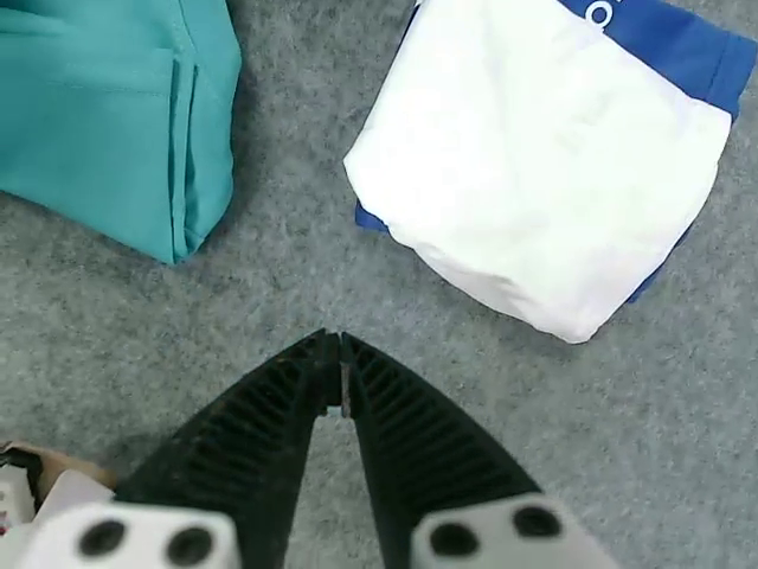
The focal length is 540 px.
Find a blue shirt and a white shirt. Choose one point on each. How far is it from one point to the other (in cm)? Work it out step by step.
Blue shirt: at (669, 46), depth ~ 27.0 cm
White shirt: at (546, 178), depth ~ 24.5 cm
Gap across the image ~ 9.9 cm
Depth gap = 27.0 - 24.5 = 2.5 cm
Total distance = sqrt(gap across the image**2 + depth gap**2) = sqrt(9.9**2 + 2.5**2) = 10.2 cm
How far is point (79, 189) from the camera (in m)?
0.222
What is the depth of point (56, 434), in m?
0.254
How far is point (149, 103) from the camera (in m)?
0.226
